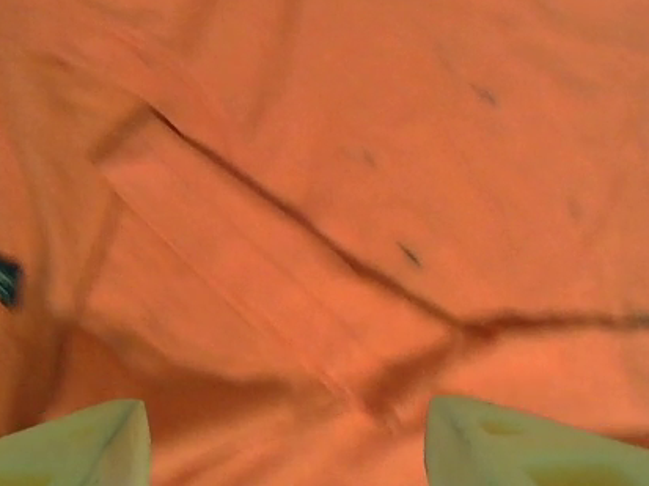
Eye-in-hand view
**How far to go forward till I'm level with the orange cloth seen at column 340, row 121? Roughly is fine.**
178 millimetres.

**Relative to my fingertips, how far to the side is the orange cloth? Roughly is fine.**
Right: 24 millimetres.

